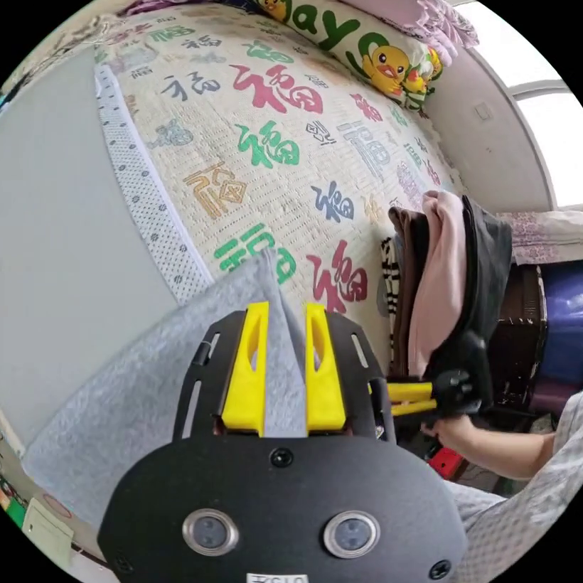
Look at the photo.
Prompt: Any bed in view?
Response: yes

Prompt: distance camera pixel (195, 151)
Reply in plain English.
Response: Pixel (195, 151) appears at a camera distance of 9.2 inches.

Prompt: what is distance of pixel (127, 407) to the camera
Reply in plain English.
Response: Relative to the camera, pixel (127, 407) sits at a depth of 6.2 inches.

